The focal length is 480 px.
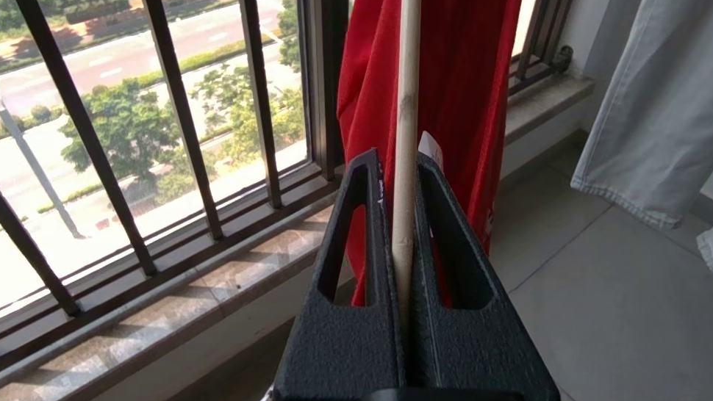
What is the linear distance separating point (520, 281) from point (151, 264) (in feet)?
2.319

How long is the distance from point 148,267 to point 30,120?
0.254 meters

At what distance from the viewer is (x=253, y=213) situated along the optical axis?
2.492 ft

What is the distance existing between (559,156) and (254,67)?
3.010ft

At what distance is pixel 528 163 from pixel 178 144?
0.834 m

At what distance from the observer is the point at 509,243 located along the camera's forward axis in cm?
106.4

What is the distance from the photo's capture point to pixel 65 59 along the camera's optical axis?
0.491 meters

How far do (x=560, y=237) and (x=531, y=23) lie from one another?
478 mm

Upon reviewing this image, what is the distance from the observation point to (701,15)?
590mm

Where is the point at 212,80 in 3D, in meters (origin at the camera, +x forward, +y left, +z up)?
(0.617, 0.184, 0.155)

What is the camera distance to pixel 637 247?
42.47 inches

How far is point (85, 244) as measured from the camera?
2.101ft

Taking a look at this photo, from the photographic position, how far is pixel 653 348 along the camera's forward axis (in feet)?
3.025

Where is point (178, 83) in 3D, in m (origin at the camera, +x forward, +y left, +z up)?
(0.560, 0.206, 0.137)

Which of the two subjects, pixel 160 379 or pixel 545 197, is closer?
pixel 160 379

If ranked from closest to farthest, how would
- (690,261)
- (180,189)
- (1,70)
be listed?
(1,70) < (180,189) < (690,261)

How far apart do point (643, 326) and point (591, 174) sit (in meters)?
0.396

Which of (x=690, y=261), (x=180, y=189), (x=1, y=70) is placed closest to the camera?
(x=1, y=70)

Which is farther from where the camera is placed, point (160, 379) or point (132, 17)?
point (160, 379)

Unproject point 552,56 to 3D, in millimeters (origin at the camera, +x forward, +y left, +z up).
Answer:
(1105, -453, 331)

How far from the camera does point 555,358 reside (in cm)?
90.1

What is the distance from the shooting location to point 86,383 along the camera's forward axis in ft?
2.037

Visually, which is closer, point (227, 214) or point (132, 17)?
point (132, 17)
